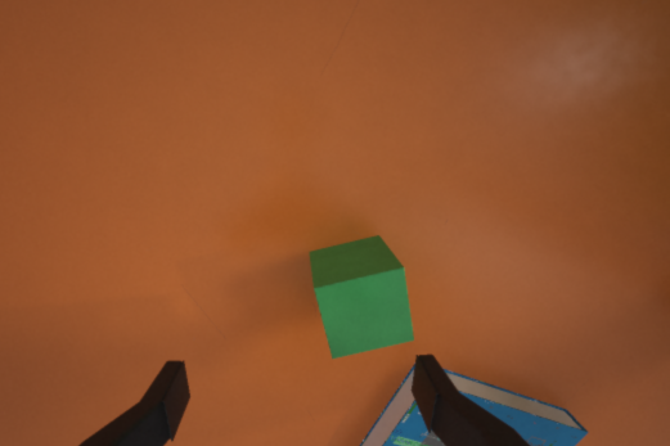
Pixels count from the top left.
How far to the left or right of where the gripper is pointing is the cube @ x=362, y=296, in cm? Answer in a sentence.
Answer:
The side-to-side move that centers the gripper on the cube @ x=362, y=296 is 3.3 centimeters right.
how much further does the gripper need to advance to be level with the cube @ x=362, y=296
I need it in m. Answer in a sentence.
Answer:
Along where the gripper points, the separation between its tips and the cube @ x=362, y=296 is 0.031 meters.
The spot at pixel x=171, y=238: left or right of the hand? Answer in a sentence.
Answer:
Aligning the TCP with the spot at pixel x=171, y=238 requires a shift to the left.
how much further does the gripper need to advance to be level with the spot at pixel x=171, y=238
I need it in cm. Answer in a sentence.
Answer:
Counting only the direction the gripper points, the spot at pixel x=171, y=238 is ahead of the jaw tips by 7.8 centimeters.
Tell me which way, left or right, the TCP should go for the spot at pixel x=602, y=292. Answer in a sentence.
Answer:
Relative to the gripper, the spot at pixel x=602, y=292 is on the right.
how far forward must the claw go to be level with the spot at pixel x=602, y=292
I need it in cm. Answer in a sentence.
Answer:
In the pointing direction, the distance still to close between the jaws and the spot at pixel x=602, y=292 is 8.4 centimeters.
